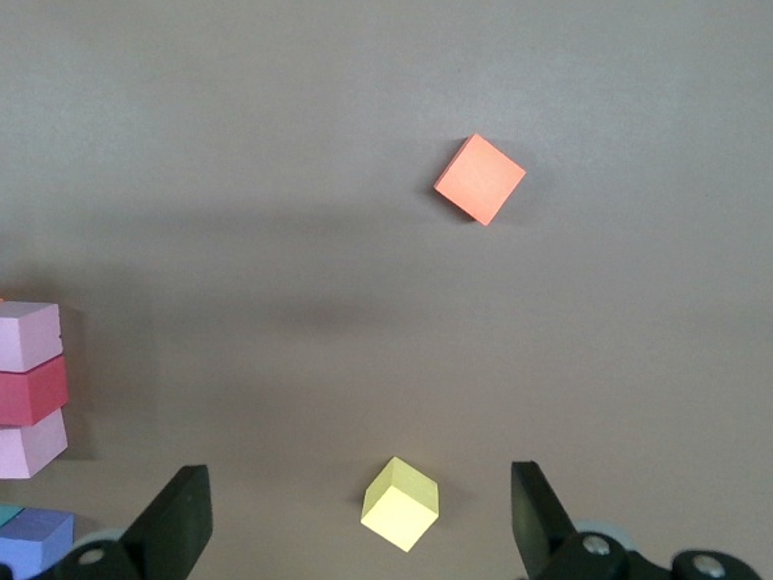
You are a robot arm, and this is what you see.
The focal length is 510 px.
shift to point the gripper at the orange block seen at 481,177:
93 mm to the right; 122 mm up
fingertip-to-yellow block seen at 402,500 distance:
421 mm
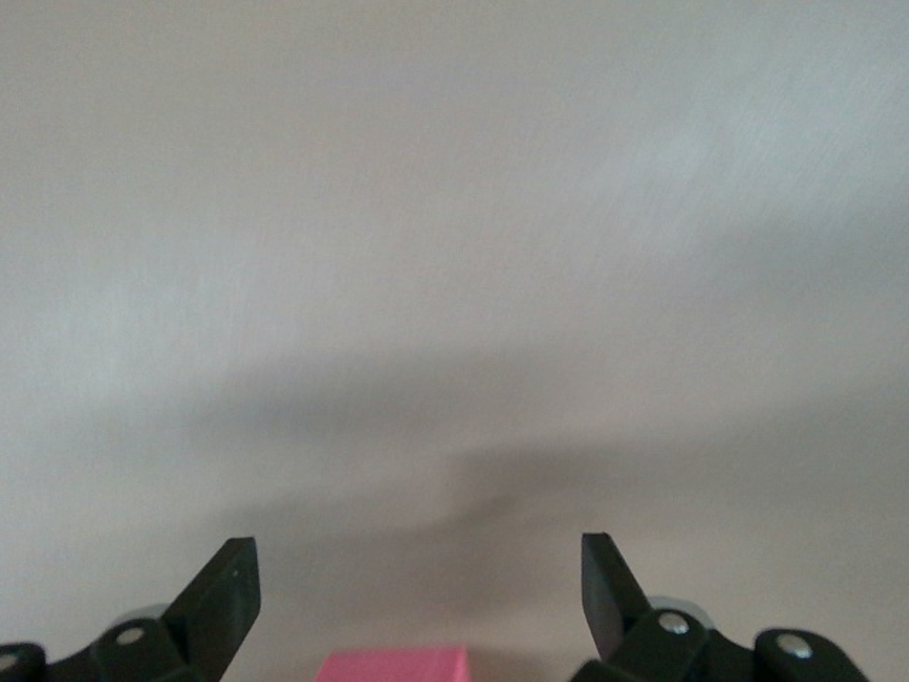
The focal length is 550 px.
shift to point the gripper at the pink block seen at 402,659:
11 mm to the left; 77 mm down
